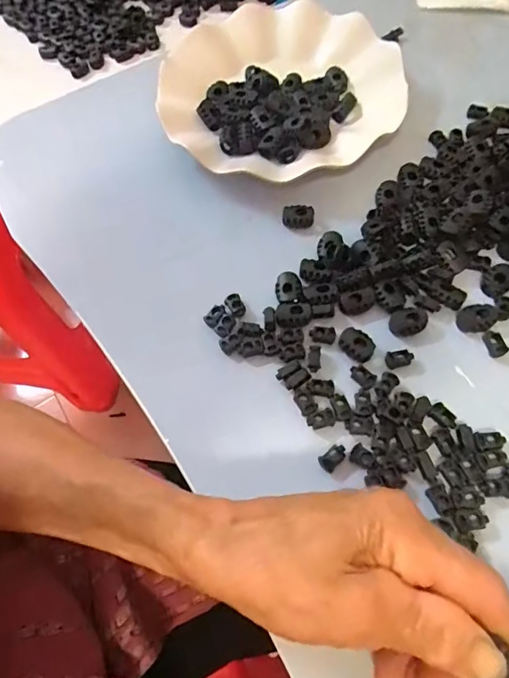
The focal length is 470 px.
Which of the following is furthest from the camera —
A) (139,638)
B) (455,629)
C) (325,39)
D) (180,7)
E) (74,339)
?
(74,339)

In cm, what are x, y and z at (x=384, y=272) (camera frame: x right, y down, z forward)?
(8.0, -4.1, 29.2)

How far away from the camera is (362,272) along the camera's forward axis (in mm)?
293

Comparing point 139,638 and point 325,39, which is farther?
point 325,39

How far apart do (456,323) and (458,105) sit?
197mm

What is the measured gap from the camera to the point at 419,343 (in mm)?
282

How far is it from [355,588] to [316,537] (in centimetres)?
2.1

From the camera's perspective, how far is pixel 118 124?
397 millimetres

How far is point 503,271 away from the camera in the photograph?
29.4cm

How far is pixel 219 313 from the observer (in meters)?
0.297

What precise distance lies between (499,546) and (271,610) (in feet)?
0.417

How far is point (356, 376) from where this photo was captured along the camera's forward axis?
0.899 feet

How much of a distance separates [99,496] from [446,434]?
0.588 ft

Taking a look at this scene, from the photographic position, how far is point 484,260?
30.1 cm

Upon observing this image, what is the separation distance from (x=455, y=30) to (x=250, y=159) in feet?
0.781

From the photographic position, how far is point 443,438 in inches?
10.02

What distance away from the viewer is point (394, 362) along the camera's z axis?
0.906 ft

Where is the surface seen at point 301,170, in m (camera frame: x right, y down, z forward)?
(0.032, -0.114, 0.321)

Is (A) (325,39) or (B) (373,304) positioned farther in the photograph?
(A) (325,39)

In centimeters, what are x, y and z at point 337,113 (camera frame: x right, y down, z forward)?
(6.2, -16.7, 35.0)

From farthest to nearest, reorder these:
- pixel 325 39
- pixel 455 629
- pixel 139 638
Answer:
pixel 325 39 > pixel 139 638 > pixel 455 629

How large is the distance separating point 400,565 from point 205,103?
12.97 inches

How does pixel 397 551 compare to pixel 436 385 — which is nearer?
pixel 397 551
